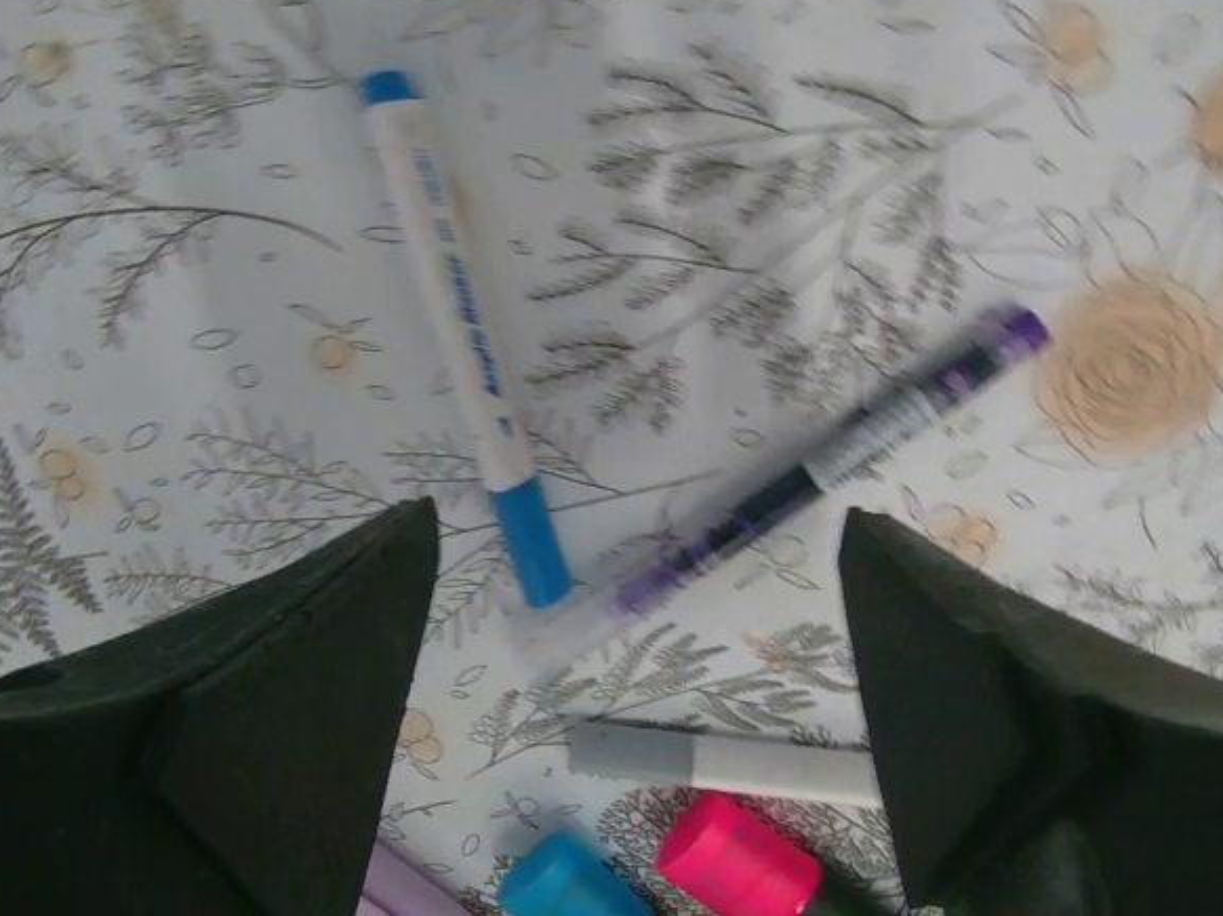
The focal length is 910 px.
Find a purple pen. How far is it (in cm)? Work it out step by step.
Location: (626, 601)
Opposite edges: (530, 663), (1041, 320)
Size in pixels = sqrt((1041 - 530)**2 + (663 - 320)**2) = 615 px
True size ~ 14.2 cm
Depth = focal length * true size / size in pixels = 910 * 14.2 / 615 = 21.0 cm
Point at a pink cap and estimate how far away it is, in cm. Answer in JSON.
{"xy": [731, 862], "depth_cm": 21.6}
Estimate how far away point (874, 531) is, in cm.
12.8
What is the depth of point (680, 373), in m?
0.21
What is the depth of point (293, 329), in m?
0.21
